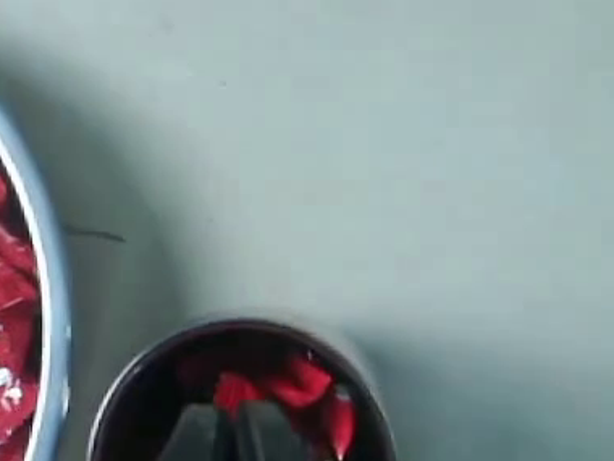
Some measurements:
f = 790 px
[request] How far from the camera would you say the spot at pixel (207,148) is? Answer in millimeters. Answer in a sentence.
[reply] The camera sees the spot at pixel (207,148) at a depth of 257 millimeters.
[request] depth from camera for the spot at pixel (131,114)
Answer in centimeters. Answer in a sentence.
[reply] The spot at pixel (131,114) has a depth from the camera of 26.0 centimeters.
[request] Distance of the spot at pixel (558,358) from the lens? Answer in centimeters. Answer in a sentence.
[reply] The distance between the lens and the spot at pixel (558,358) is 24.2 centimeters.
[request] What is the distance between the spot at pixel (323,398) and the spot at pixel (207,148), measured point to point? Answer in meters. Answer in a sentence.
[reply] The spot at pixel (323,398) and the spot at pixel (207,148) sit about 0.110 meters from each other.
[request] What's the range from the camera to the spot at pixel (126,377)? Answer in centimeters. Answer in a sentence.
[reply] From the viewpoint of this photo, the spot at pixel (126,377) is 16.9 centimeters away.
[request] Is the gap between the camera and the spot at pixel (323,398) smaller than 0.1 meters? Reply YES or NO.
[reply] NO
